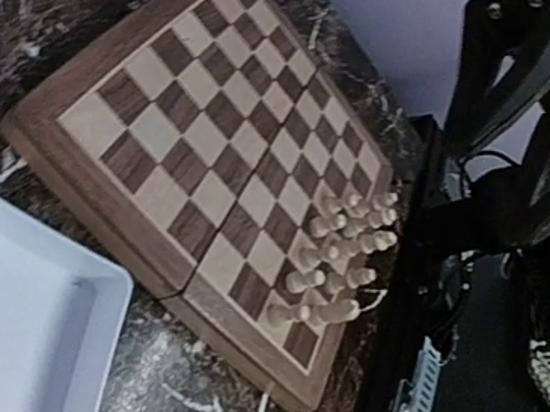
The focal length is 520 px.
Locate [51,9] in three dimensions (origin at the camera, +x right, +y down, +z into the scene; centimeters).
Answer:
(-15.1, -12.9, 30.8)

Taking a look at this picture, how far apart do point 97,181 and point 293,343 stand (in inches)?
6.98

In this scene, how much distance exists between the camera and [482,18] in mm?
176

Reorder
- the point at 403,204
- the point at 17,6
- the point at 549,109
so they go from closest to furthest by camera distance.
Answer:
the point at 549,109 → the point at 17,6 → the point at 403,204

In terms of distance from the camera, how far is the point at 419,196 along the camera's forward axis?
62.8 centimetres

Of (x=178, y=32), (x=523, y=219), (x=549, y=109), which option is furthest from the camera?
(x=178, y=32)

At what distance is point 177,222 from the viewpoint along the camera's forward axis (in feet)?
1.029

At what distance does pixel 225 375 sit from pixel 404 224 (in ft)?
1.068

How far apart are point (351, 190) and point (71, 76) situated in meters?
0.276

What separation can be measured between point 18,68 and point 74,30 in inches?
2.15

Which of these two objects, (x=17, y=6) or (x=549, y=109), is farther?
(x=17, y=6)

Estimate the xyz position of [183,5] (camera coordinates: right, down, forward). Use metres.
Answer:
(-0.071, -0.151, 0.368)

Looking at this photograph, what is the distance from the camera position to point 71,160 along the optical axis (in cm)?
26.9

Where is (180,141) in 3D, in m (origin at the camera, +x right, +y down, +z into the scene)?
(-0.062, -0.042, 0.333)

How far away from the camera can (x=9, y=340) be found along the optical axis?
0.778ft

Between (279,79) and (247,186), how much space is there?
116mm

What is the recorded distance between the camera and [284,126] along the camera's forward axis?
41.9 cm

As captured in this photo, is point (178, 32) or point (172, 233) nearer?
point (172, 233)

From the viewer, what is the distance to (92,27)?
0.330m

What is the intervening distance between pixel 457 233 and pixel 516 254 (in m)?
0.358

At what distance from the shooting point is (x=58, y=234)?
236 mm

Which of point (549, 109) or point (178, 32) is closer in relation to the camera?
point (549, 109)

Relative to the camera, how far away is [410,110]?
2.462ft
